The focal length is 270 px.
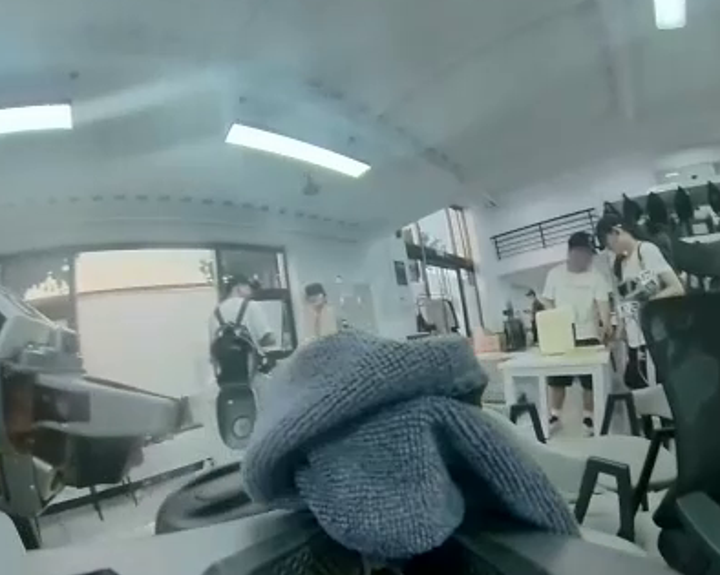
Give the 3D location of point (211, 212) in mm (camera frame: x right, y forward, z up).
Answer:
(-1791, 3286, 966)

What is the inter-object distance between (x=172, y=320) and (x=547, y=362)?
367.2cm

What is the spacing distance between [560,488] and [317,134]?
2.816m

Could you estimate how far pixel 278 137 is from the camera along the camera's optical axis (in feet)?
6.477

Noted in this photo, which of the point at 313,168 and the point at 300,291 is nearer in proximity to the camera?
the point at 313,168

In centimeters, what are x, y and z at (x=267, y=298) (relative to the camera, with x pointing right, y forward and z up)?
(-125.1, 374.9, -11.9)

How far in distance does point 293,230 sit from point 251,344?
2485 millimetres

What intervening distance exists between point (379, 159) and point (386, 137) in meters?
0.391

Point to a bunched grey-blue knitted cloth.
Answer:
[382, 431]

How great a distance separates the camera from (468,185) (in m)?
3.335

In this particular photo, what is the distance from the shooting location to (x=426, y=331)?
504.7cm

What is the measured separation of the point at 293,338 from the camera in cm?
379.3

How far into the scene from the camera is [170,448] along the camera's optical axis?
2353mm

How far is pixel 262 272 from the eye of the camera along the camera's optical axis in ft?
12.460

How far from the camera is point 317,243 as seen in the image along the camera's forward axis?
415.0cm

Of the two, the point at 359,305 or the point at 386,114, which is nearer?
the point at 386,114

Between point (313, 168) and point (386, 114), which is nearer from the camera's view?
point (386, 114)

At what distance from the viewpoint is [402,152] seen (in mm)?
2643
